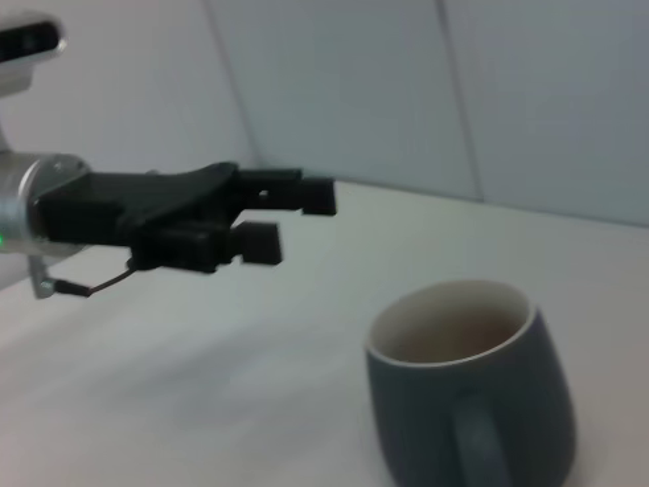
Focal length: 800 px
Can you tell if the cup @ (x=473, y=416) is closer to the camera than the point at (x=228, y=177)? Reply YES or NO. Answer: YES
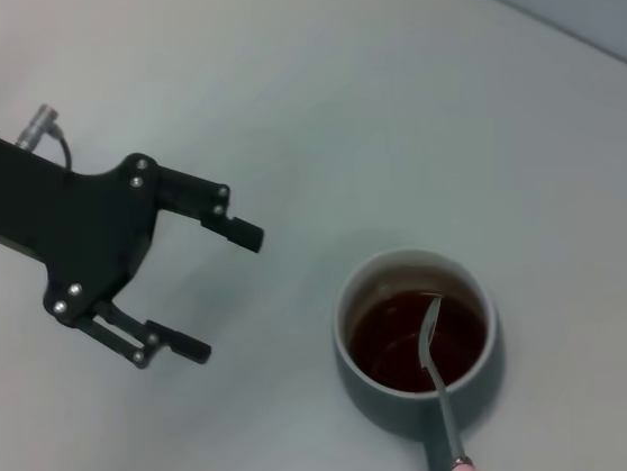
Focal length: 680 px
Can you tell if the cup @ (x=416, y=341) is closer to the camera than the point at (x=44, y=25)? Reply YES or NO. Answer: YES
